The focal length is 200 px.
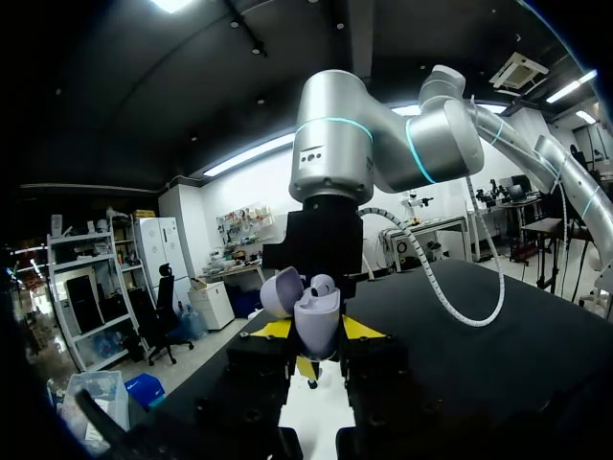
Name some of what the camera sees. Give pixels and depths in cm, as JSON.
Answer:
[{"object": "lavender earbud case", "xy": [317, 323], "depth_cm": 9.7}]

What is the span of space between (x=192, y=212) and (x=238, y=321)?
2.241 m

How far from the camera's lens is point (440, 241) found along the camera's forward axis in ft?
9.304

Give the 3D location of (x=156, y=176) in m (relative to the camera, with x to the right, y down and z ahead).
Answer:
(-3.123, -1.228, 2.766)

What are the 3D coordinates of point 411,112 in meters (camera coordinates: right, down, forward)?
(1.416, -2.005, 2.454)

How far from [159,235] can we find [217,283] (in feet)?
4.385

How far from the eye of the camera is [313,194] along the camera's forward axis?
199 millimetres

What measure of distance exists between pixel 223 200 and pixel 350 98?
3.846m

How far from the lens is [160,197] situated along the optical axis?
10.198 ft

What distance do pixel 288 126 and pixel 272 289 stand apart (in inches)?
129.39

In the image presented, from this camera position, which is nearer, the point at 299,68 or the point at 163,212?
the point at 299,68

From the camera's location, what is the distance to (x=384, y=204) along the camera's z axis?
2936mm

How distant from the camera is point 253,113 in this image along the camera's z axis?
2.785 meters

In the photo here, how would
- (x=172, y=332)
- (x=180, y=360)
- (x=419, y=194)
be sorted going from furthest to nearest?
(x=419, y=194) > (x=172, y=332) > (x=180, y=360)

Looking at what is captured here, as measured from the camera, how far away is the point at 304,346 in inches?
3.87

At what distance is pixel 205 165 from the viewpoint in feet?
10.115

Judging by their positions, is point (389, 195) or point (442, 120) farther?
point (389, 195)

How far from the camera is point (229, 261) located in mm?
3136
